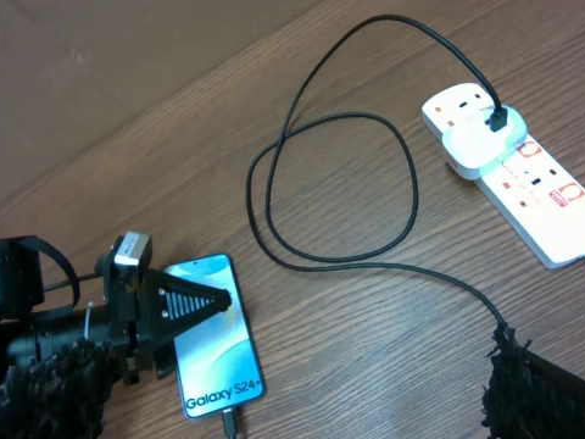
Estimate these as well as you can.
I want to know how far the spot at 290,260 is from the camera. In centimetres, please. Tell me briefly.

The spot at 290,260 sits 43.0cm from the camera.

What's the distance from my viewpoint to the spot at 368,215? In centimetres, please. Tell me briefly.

The spot at 368,215 has a depth from the camera of 41.8cm.

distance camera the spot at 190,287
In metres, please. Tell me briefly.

From where the picture was taken, the spot at 190,287 is about 0.365m away.

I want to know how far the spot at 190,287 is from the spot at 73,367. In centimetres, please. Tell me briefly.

The actual distance between the spot at 190,287 and the spot at 73,367 is close to 29.0cm.

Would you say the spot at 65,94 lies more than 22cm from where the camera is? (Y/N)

Y

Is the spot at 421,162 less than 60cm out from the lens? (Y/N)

Y

